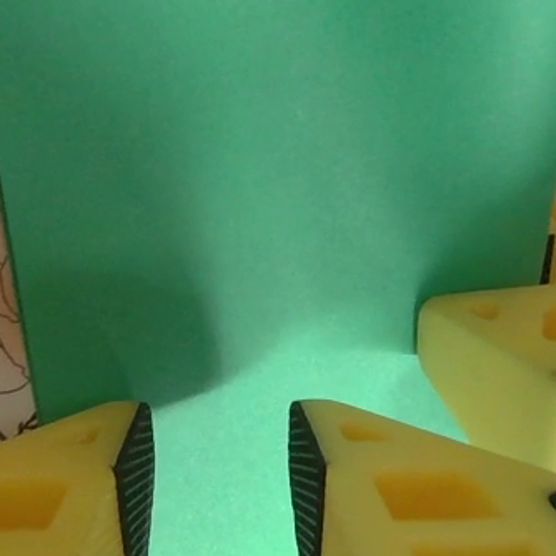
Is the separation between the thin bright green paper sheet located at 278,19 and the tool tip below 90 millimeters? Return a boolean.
true
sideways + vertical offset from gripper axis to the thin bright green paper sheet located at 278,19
8 millimeters to the right, 54 millimeters up
